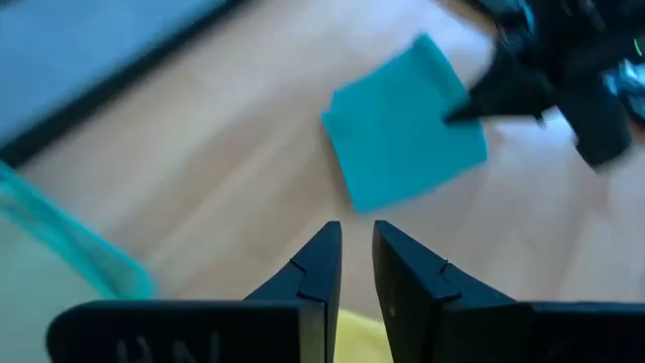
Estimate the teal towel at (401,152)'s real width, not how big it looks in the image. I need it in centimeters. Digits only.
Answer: 14.2
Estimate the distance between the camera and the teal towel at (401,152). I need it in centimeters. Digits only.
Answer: 34.0
